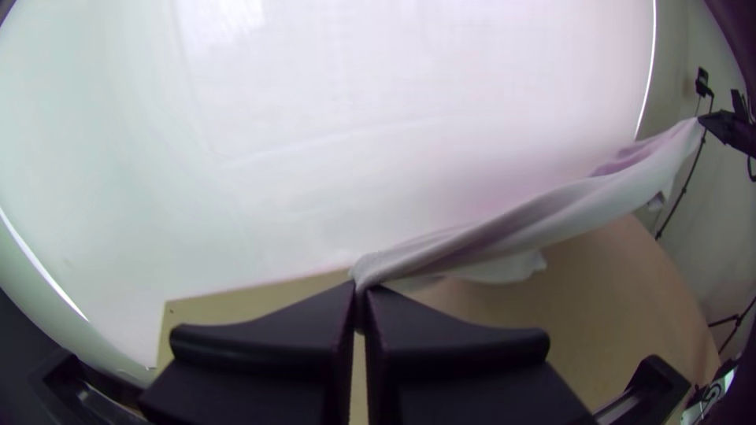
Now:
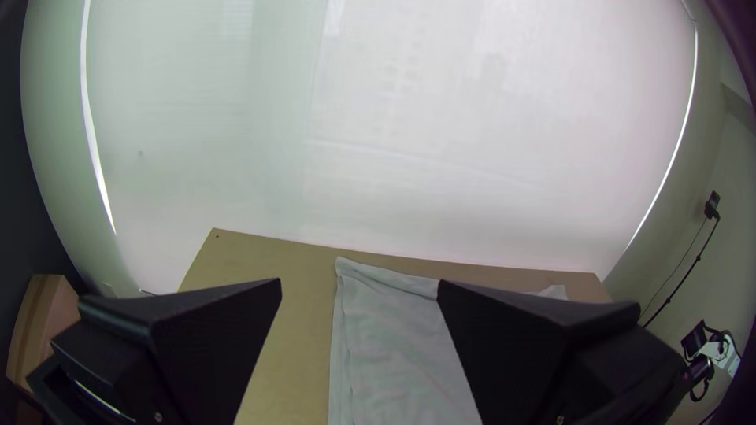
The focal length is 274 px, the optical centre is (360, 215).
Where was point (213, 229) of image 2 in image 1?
[166, 303]
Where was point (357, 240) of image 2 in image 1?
[317, 260]
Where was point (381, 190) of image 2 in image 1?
[316, 197]
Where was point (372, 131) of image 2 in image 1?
[268, 132]
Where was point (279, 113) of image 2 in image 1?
[154, 163]
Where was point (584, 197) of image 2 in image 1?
[578, 110]
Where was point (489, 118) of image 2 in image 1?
[425, 50]
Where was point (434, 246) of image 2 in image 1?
[414, 232]
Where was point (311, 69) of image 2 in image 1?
[160, 95]
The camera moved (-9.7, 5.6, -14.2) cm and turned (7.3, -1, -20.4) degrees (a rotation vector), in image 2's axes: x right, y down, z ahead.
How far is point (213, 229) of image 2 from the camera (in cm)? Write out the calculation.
Match in image 1: (166, 303)
Lens distortion: too large to triangulate
Estimated depth ≈ 56.8 cm
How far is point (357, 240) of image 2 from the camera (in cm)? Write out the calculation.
Match in image 1: (317, 260)
Lens distortion: small
Without the rotation = (317, 260) rotated by (-7.3, 1, 20.4) degrees = (301, 278)
Parallax in x = 301 − 357 = -56 px
Pixels from centre = 301 − 360 = -59 px
Depth = (focal length × move right − pixels from centre × move ahead) ÷ parallax = (274 × (-9.7) − (-59) × (-14.2)) ÷ (-56) = (-2657.8 − 837.8) ÷ (-56) = -3495.6 ÷ (-56) = 62.4 cm
